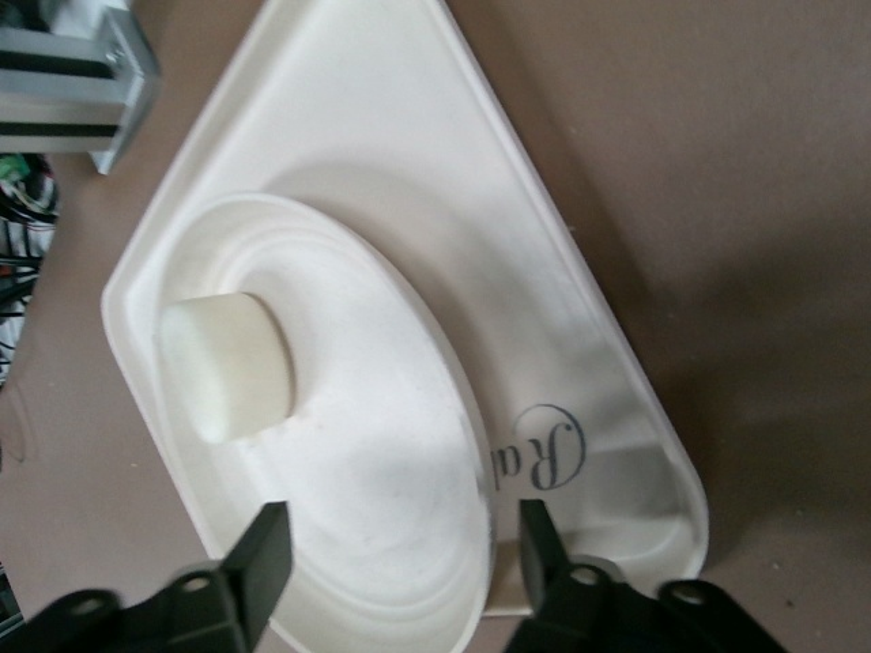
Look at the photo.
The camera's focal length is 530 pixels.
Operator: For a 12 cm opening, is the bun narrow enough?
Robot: Yep
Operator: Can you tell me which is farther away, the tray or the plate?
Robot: Farther: the plate
